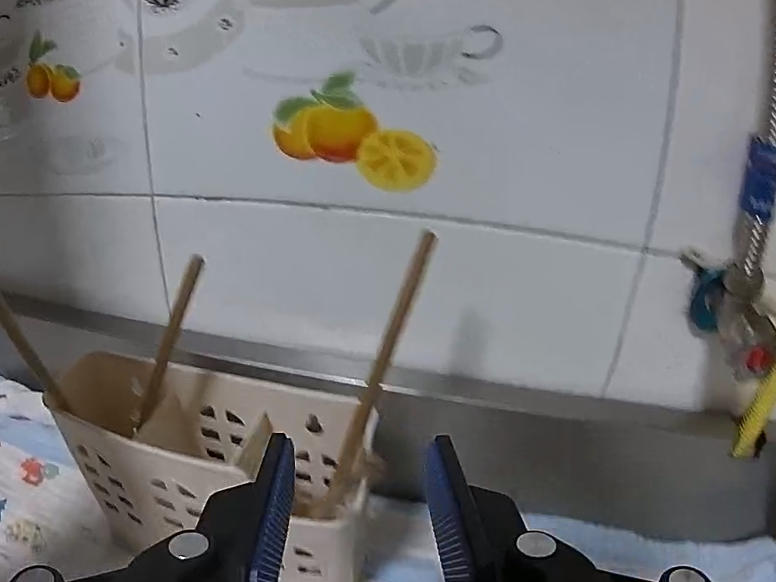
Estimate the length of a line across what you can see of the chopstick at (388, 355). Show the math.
True span ≈ 15.5 cm
Edges: (324, 517), (435, 237)
Span in pixels = √((435 − 324)² + (517 − 237)²) = 301 px
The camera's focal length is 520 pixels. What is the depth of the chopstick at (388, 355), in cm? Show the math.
Depth = focal length × true span ÷ span in pixels = 520 × 15.5 ÷ 301 = 26.8 cm
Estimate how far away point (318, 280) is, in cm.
34.3
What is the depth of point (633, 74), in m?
0.226
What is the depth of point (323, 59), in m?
0.269
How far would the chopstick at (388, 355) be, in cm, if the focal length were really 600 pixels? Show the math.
Depth = focal length × true span ÷ span in pixels = 600 × 15.5 ÷ 301 = 30.9 cm
